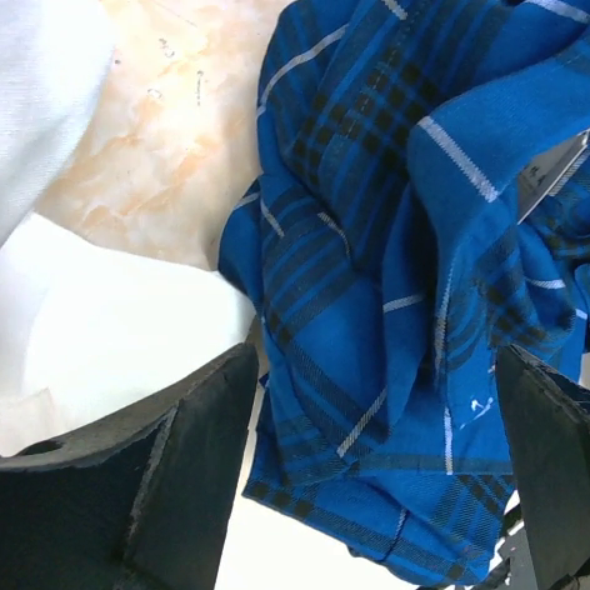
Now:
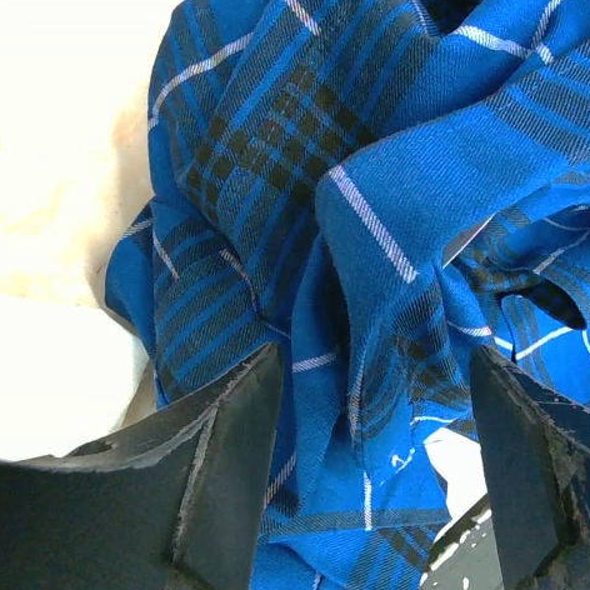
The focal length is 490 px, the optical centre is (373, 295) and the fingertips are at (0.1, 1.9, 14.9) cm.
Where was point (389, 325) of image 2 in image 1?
[470, 263]
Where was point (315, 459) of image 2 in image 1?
[404, 390]
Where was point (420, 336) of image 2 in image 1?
[497, 279]
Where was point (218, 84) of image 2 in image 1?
[318, 70]
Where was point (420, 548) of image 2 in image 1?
[498, 500]
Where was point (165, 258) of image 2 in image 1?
[272, 221]
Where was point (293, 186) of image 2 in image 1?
[382, 152]
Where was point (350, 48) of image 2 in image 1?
[432, 27]
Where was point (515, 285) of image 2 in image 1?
[588, 252]
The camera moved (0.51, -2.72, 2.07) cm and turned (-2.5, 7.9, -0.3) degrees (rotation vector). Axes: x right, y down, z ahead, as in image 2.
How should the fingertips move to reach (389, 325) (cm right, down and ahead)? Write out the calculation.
Same point in image 1: (470, 263)
Lens distortion: small
Corrected for the turn = (470, 263) rotated by (2.5, -7.9, 0.3) degrees = (402, 242)
Shift in y = 242 − 325 = -83 px
Pixels from centre = 242 − 295 = -53 px
Depth = (focal length × move down − pixels from centre × move ahead) ÷ shift = (490 × (-2.72) − (-53) × 2.07) ÷ (-83) = (-1332.8 − (-109.71)) ÷ (-83) = -1223.09 ÷ (-83) = 14.7 cm
Right of the camera = (x − centre x) × depth ÷ focal length = (389 − 373) × 14.7 ÷ 490 = 0.5 cm
Down from the camera = (y − centre y) × depth ÷ focal length = (325 − 295) × 14.7 ÷ 490 = 0.9 cm
Offset = (right, down, depth) − fingertips = (0.5, 0.9, 14.7) − (0.1, 1.9, 14.9) = (0.4, -1.0, -0.2) cm
If I closed now, would that point be between the fingertips? maybe
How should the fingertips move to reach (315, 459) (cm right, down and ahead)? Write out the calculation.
Same point in image 1: (404, 390)
Lens distortion: small
Corrected for the turn = (404, 390) rotated by (2.5, -7.9, 0.3) degrees = (336, 368)
Shift in y = 368 − 459 = -91 px
Pixels from centre = 368 − 295 = 73 px
Depth = (focal length × move down − pixels from centre × move ahead) ÷ shift = (490 × (-2.72) − 73 × 2.07) ÷ (-91) = (-1332.8 − 151.11) ÷ (-91) = -1483.91 ÷ (-91) = 16.3 cm
Right of the camera = (x − centre x) × depth ÷ focal length = (315 − 373) × 16.3 ÷ 490 = -1.9 cm
Down from the camera = (y − centre y) × depth ÷ focal length = (459 − 295) × 16.3 ÷ 490 = 5.5 cm
Offset = (right, down, depth) − fingertips = (-1.9, 5.5, 16.3) − (0.1, 1.9, 14.9) = (-2.0, 3.6, 1.4) cm
If I closed now, would that point be between the fingertips? no
